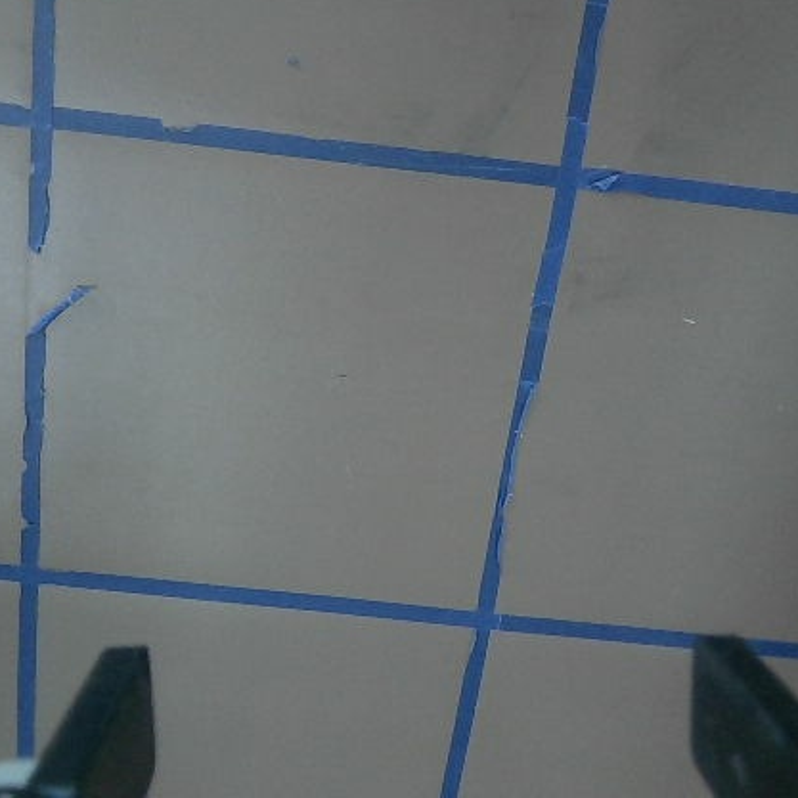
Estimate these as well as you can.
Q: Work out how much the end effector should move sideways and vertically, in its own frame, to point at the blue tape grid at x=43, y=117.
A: 15.3 centimetres left / 13.3 centimetres up.
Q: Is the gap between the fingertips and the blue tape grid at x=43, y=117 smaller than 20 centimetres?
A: No.
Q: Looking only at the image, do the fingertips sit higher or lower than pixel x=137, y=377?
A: Lower.
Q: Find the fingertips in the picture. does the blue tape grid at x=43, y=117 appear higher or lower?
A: Higher.
